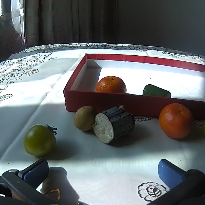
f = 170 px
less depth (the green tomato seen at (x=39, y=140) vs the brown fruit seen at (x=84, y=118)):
the green tomato
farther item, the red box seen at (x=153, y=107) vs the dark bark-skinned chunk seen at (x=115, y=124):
the red box
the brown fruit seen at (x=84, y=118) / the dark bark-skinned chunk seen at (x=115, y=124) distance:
0.04 meters
